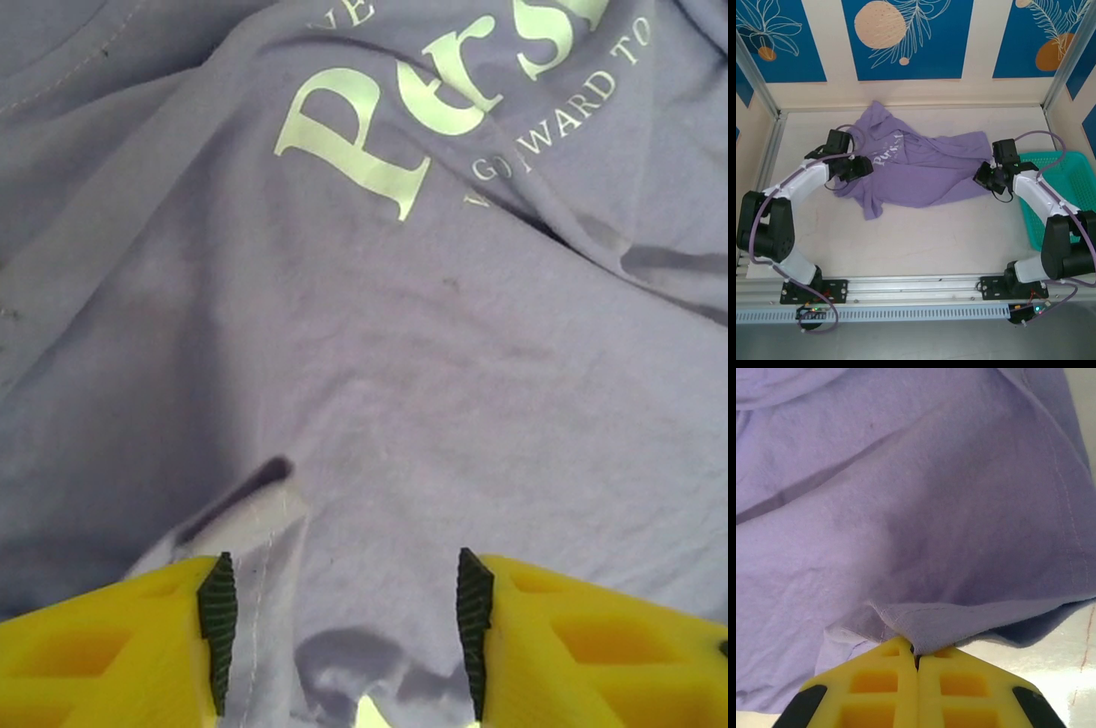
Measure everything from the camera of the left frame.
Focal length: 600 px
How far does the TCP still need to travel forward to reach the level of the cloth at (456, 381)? 4.4 in
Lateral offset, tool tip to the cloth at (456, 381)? right: 1.5 in
